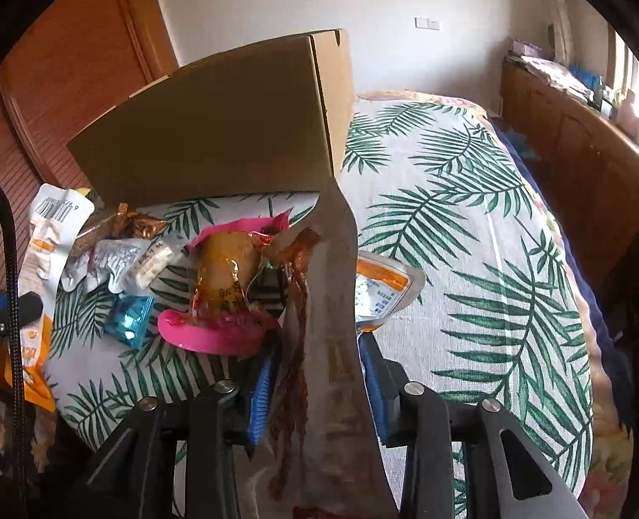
the depth at the silver pouch at <331, 371> (metres)?
Answer:
0.079 meters
the depth at the point at <418, 107> (metres)?
Answer:
0.310 meters
the depth at the point at <231, 418> (metres)?
Answer:
0.065 meters
the depth at the point at <314, 48> (metres)?
Answer:
0.119 meters
the depth at the point at <377, 335> (metres)?
Answer:
0.130 meters
the depth at the point at <165, 134> (metres)?
Answer:
0.173 meters
